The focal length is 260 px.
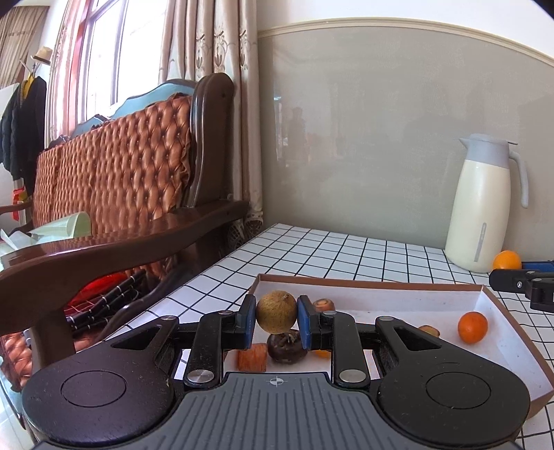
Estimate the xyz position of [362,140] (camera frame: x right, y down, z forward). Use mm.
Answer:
(203, -235, 563)

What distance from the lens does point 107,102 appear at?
1058 millimetres

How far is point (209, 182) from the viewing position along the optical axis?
1.926 feet

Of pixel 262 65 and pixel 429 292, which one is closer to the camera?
pixel 429 292

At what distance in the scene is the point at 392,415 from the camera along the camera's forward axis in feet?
0.14

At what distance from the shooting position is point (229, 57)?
0.56 m

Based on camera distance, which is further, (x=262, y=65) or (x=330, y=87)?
(x=262, y=65)

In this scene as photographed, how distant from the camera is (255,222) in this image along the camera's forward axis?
0.71 m

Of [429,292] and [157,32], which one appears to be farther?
[157,32]

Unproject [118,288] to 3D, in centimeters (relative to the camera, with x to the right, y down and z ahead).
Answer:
(-35.7, 10.9, 50.2)

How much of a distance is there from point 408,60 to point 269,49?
366 millimetres

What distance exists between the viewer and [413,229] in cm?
56.9

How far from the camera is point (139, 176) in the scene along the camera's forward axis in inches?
23.78

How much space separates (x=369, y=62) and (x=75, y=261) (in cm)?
69.7

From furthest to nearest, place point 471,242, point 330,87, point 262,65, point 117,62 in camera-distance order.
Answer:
1. point 117,62
2. point 262,65
3. point 330,87
4. point 471,242

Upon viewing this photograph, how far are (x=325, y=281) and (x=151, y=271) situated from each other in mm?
464

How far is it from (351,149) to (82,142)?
3.313 ft

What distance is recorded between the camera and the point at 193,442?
0.123 ft

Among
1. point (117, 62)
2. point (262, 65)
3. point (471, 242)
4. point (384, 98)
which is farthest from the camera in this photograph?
point (117, 62)

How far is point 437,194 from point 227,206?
492 millimetres

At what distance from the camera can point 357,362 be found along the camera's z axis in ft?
0.22

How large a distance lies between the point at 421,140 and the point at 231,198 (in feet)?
1.66

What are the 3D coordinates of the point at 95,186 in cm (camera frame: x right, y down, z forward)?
(-63.1, -18.7, 73.0)
